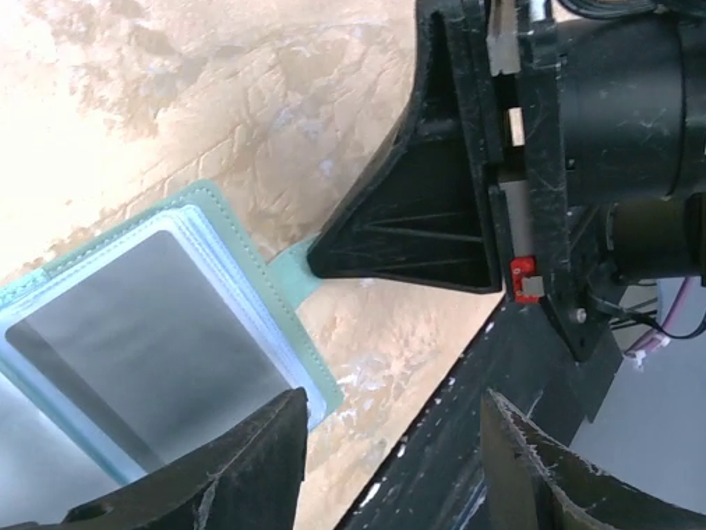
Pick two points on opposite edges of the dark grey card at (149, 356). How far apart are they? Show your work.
Actual size ≈ 5.4 cm
Edges: (82, 409), (222, 301)
Apparent size = sqrt((222 - 82)^2 + (409 - 301)^2) = 177 px
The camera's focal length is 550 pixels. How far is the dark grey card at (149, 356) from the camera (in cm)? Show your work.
Depth = focal length * actual size / apparent size = 550 * 5.4 / 177 = 16.8 cm
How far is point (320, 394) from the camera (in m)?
0.221
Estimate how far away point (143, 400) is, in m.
0.175
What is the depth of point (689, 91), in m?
0.141
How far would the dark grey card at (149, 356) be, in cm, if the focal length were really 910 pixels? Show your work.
Depth = focal length * actual size / apparent size = 910 * 5.4 / 177 = 27.8 cm
